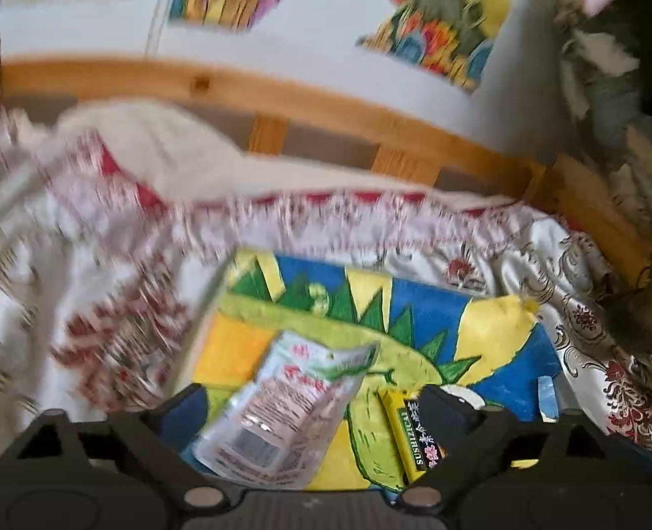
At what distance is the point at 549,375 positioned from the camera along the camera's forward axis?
32.7 centimetres

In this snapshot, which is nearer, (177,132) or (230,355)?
(230,355)

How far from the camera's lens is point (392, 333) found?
1.218 feet

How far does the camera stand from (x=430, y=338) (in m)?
0.377

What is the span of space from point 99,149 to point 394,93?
1.493ft

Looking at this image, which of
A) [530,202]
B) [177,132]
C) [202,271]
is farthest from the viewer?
[530,202]

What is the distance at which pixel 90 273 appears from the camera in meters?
0.328

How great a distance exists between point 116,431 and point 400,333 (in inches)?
12.94

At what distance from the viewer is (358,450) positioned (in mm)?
245

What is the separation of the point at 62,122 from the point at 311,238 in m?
0.363

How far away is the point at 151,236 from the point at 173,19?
33.8cm

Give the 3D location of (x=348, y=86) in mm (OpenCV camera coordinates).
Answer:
(37, -286, 548)

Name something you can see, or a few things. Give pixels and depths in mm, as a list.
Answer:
- yellow packet (411, 432): 256 mm
- shiny floral bedspread (35, 277): 247 mm
- tray (486, 332): 396 mm
- white snack packet (291, 412): 257 mm

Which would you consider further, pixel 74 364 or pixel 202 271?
pixel 202 271

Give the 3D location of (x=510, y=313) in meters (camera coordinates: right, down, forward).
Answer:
(0.220, 0.054, 0.403)

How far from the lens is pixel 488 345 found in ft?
1.261

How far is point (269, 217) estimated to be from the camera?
436mm

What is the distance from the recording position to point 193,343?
0.904ft
